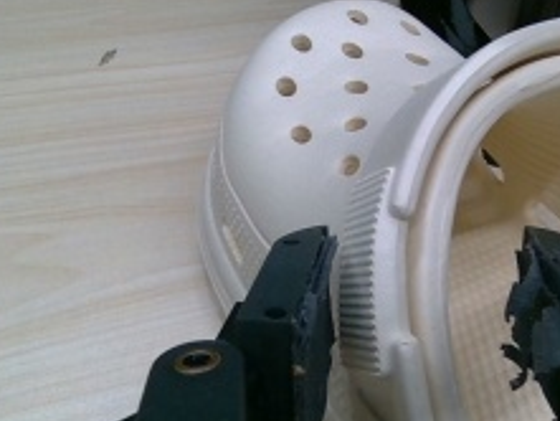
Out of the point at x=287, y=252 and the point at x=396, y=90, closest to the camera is the point at x=287, y=252.
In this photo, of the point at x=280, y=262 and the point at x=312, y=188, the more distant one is the point at x=312, y=188.
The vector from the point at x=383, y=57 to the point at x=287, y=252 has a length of 10.7 cm.
